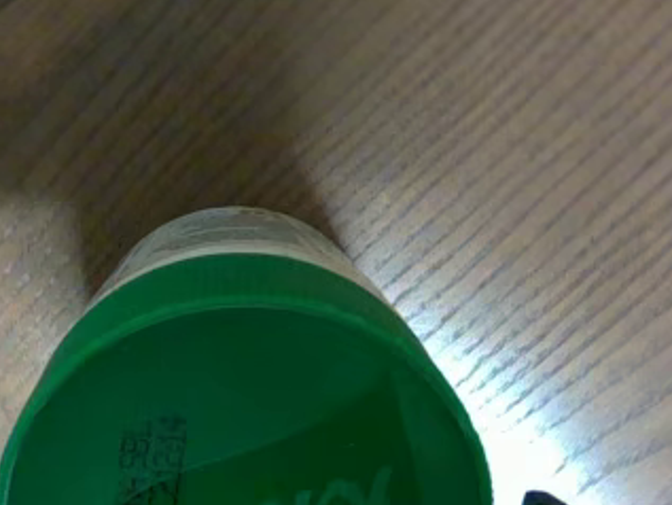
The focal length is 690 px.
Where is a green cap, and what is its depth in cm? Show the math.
Location: (242, 484)
Opposite edges: (1, 471), (484, 471)
Size in the image = 484 − 1 = 483 px
Real size ≈ 6.0 cm
Distance from the camera = focal length × real size / size in the image = 690 × 6.0 / 483 = 8.6 cm
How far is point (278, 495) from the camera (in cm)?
8.6
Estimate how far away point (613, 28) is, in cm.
15.5
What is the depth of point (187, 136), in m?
0.158
